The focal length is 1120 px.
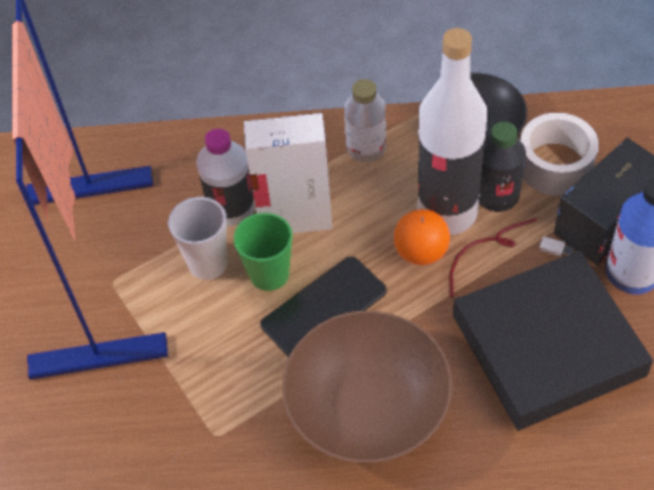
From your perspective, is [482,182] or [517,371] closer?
[517,371]

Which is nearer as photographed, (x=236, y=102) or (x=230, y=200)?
(x=230, y=200)

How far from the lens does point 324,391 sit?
4.152 ft

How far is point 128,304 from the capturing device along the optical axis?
4.441 feet

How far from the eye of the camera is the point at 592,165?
1.395 metres

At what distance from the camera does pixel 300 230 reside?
1397 mm

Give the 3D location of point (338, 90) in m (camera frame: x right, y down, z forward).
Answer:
(0.028, -0.364, 2.630)

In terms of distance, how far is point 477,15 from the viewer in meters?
2.750

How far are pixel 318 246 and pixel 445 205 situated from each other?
0.169 metres

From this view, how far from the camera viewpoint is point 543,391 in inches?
47.76

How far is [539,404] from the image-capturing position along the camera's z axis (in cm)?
120.4

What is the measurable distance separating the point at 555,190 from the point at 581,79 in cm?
128.7

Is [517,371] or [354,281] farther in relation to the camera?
[354,281]

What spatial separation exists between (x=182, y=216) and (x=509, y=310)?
1.311ft

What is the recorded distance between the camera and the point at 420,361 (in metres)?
1.262

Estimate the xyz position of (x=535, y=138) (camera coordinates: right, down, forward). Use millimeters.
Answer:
(269, -138, 1437)

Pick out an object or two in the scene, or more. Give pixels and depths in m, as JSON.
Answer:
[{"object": "cup", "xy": [198, 227], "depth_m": 1.359}, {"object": "bottle", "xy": [366, 122], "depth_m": 1.395}]

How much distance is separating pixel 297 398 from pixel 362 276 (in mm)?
187
